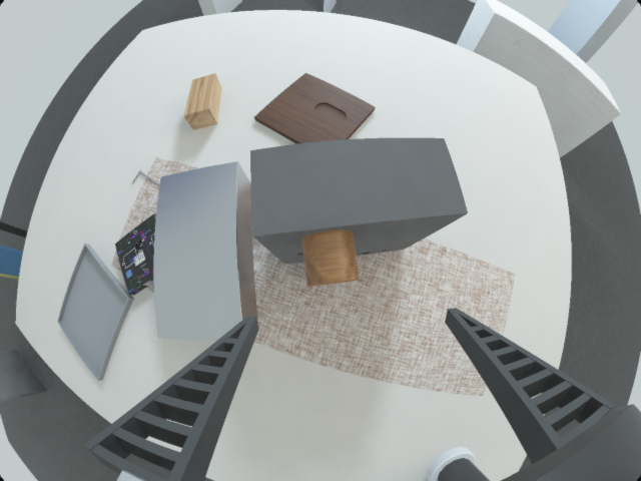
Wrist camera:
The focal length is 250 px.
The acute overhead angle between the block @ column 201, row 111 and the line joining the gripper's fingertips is 84 degrees.
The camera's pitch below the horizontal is 78 degrees.
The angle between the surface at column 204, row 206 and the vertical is 90 degrees.
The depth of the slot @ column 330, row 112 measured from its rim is 0.4 cm.
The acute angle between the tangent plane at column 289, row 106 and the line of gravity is 90 degrees.
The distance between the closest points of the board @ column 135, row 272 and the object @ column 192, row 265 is 0.7 cm.
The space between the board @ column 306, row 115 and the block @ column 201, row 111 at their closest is 7.1 cm.
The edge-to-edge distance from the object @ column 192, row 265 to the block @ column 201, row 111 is 13.3 cm.
